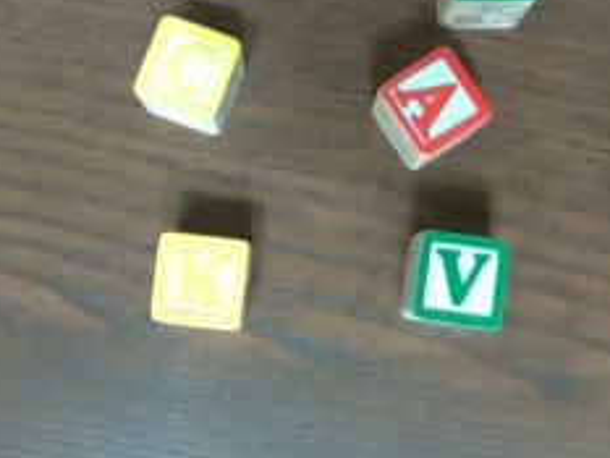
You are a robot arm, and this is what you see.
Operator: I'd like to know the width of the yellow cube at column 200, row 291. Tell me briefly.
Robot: Probably around 31 millimetres.
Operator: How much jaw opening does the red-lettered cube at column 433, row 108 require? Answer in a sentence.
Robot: My estimate is 34 millimetres.
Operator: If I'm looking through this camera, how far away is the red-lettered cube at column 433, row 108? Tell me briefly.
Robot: Somewhere near 289 millimetres.
